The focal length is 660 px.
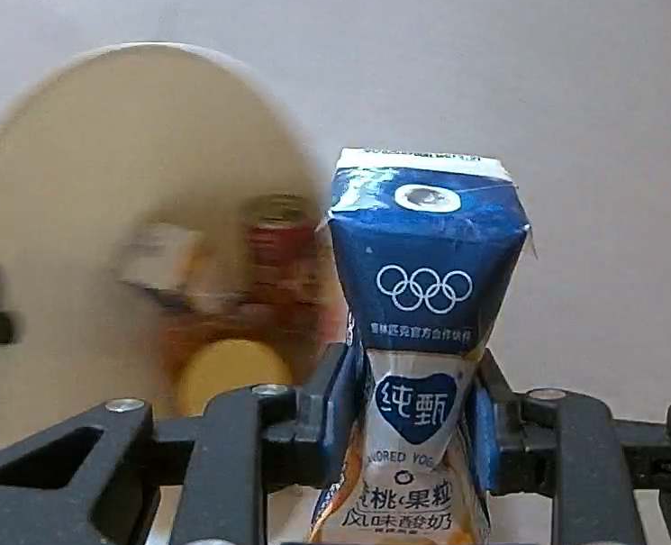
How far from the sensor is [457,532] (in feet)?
0.382

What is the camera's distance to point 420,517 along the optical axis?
4.56 inches

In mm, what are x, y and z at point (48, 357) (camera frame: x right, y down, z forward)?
(-173, 54, 373)

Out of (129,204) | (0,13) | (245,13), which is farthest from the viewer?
(0,13)

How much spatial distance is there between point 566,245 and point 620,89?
0.117 meters

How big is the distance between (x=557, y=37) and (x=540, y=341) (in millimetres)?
217

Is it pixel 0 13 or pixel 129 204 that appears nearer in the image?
pixel 129 204

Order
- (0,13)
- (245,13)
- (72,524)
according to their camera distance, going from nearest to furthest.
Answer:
(72,524) → (245,13) → (0,13)

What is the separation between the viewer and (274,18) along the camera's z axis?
528mm

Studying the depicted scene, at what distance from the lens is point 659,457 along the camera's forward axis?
86mm

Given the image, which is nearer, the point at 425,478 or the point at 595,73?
the point at 425,478

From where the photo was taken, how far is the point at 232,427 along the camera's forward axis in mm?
91

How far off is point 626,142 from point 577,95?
49 millimetres

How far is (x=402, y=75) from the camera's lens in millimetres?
480

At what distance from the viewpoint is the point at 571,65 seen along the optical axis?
435mm

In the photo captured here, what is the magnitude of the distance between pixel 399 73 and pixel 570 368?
247mm

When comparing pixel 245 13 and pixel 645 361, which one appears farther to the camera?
pixel 245 13

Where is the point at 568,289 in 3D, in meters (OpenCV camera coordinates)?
(0.152, 0.013, 0.421)

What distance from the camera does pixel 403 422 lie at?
11.1 centimetres

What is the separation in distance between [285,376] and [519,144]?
0.223 meters

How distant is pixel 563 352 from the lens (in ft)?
1.367

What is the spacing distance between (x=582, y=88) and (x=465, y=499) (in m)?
0.387

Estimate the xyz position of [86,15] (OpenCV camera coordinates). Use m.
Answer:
(-0.259, -0.252, 0.609)
